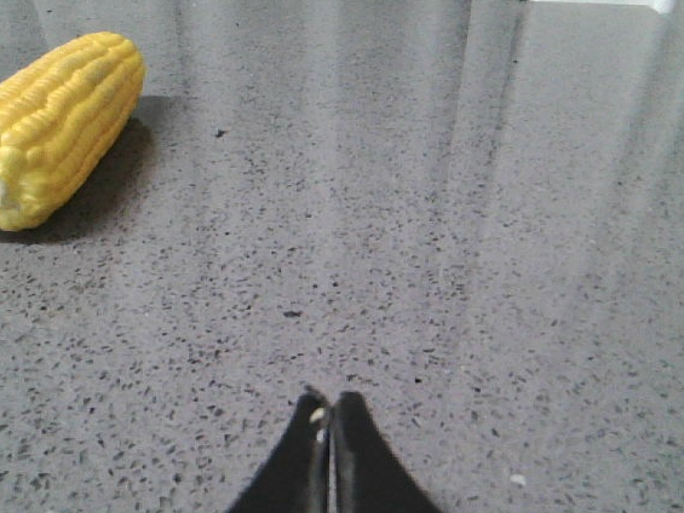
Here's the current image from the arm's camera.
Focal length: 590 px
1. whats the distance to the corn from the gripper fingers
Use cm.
17.5 centimeters
